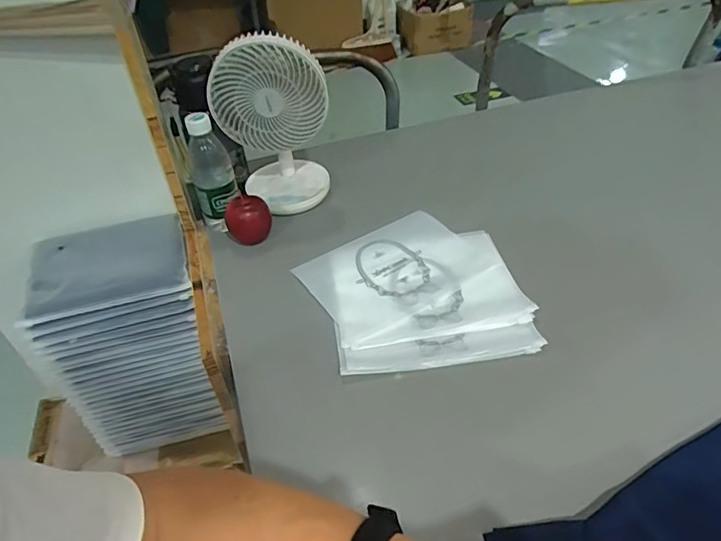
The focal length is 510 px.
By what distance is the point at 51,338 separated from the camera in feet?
2.265

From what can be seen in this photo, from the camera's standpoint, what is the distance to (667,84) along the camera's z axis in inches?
39.65

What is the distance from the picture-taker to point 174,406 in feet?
2.760

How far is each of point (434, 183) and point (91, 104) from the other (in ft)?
2.057

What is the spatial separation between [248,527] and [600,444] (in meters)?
0.354

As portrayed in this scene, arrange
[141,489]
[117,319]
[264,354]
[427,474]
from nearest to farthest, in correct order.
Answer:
[141,489] < [427,474] < [264,354] < [117,319]

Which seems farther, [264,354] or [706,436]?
[264,354]

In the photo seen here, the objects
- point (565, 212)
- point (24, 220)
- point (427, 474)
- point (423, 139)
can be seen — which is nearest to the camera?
point (427, 474)

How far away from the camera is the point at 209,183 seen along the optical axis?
2.448 ft

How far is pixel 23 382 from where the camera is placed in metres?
1.675

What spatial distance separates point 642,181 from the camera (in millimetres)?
1114

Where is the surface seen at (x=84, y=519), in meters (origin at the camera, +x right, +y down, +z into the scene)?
(-0.154, 0.140, 0.288)

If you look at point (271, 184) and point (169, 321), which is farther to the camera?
point (271, 184)

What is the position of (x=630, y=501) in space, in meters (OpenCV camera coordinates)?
(0.236, 0.202, 0.449)

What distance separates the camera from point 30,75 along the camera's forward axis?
2.032 ft

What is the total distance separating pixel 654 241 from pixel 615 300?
164 millimetres

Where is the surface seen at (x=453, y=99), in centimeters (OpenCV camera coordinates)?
(46.5, -85.7, 256.7)

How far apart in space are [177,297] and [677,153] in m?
1.037

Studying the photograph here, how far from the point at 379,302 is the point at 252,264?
20.4 cm

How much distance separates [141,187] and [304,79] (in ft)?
0.967

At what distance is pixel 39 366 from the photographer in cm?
74.4

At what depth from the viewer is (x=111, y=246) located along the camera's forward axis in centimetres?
70.8

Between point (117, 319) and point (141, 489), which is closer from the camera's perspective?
point (141, 489)
